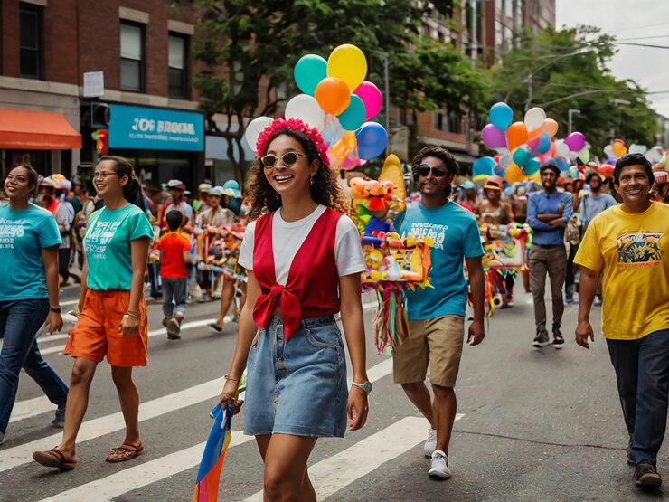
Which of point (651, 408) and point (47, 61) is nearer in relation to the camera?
point (651, 408)

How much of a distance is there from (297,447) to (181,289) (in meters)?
7.83

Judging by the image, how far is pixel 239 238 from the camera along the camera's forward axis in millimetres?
11734

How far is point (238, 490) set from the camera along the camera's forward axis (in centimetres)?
516

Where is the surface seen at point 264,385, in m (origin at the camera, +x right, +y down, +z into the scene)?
(-0.29, 0.56, 3.76)

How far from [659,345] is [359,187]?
7.20 feet

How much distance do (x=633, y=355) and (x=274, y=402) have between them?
8.38 feet

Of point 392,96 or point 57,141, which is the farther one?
point 392,96

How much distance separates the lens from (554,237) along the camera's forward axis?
1018 centimetres

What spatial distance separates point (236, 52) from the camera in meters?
23.7

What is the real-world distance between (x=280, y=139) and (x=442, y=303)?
213cm

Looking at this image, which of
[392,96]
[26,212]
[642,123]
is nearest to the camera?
[26,212]

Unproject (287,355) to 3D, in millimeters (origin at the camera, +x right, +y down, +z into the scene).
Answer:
(-193, 435, 3727)

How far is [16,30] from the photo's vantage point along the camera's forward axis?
71.8ft

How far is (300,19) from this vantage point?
2308cm

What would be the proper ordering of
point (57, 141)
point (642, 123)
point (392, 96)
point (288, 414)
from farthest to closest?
point (642, 123), point (392, 96), point (57, 141), point (288, 414)

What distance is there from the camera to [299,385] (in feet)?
11.9

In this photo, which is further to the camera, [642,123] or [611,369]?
[642,123]

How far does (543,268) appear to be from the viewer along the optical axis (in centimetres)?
1027

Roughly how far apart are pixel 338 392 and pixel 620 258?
91.9 inches

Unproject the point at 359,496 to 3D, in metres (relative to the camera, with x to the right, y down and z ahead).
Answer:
(0.14, 1.38, 5.07)

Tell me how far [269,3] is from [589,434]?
736 inches

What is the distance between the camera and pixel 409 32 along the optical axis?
1012 inches
